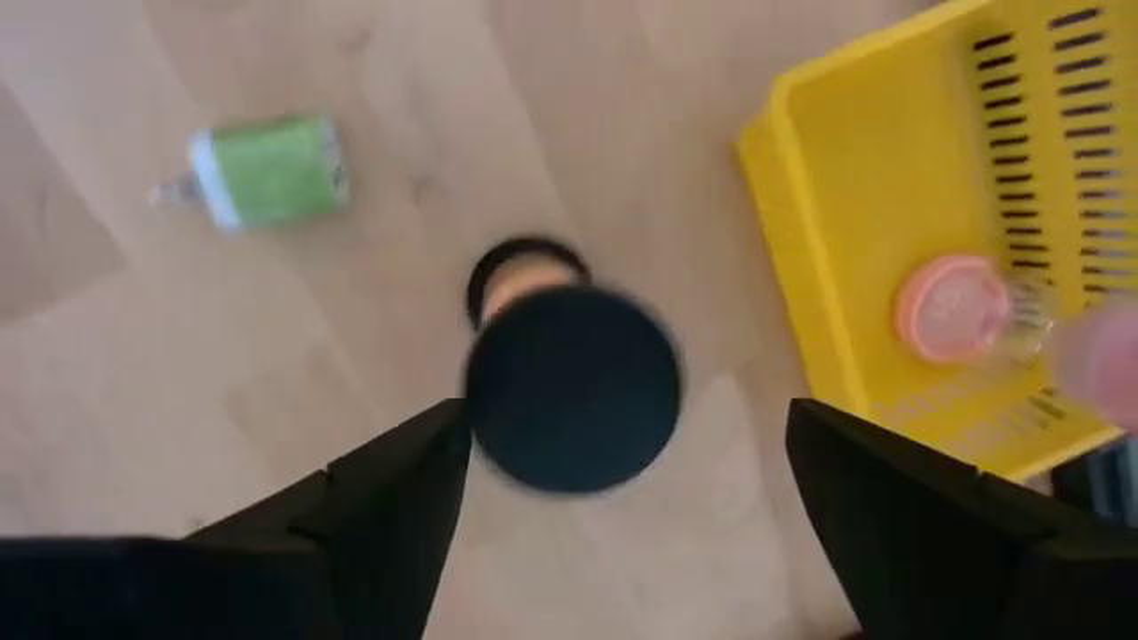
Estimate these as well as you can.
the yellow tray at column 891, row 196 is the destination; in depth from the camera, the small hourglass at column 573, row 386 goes farther
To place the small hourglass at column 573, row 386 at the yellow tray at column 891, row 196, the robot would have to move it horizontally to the right in the image.
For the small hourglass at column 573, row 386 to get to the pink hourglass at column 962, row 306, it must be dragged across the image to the right.
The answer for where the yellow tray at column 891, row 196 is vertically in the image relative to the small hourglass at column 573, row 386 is up.
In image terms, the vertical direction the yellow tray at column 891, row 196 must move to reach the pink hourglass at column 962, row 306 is down.
